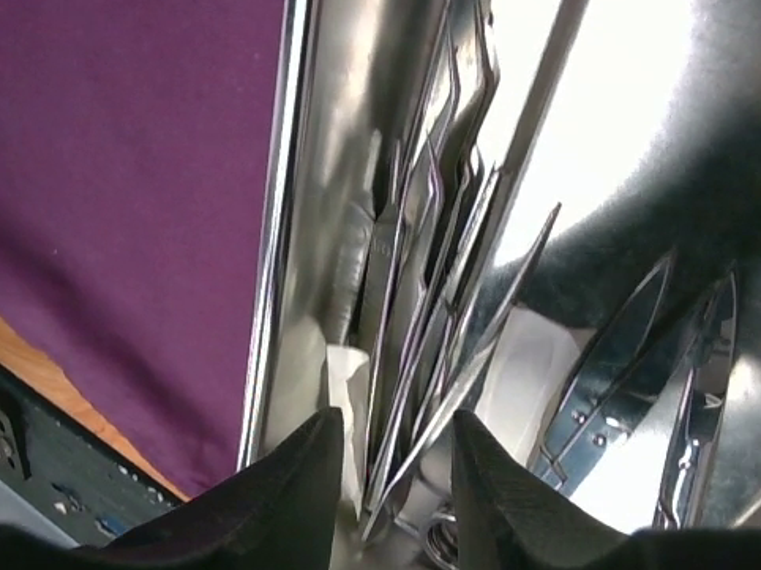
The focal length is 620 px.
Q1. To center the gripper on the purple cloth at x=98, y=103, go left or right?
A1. Left

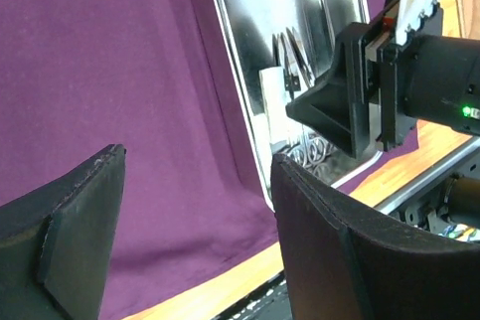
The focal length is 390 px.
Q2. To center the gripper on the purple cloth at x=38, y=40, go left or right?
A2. Left

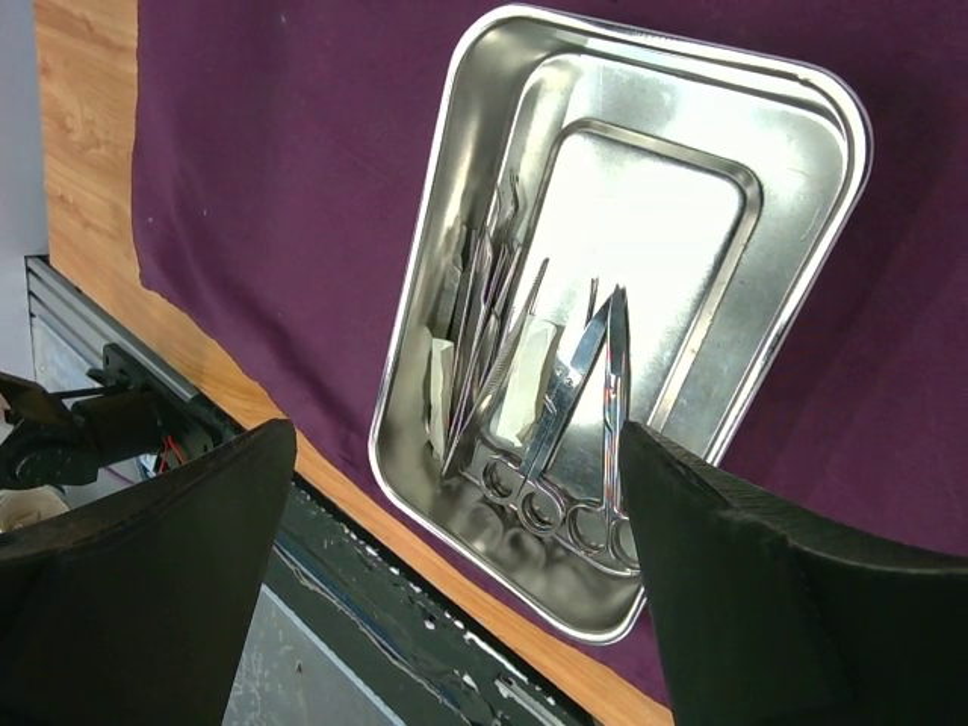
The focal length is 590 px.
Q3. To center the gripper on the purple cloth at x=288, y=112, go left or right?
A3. Left

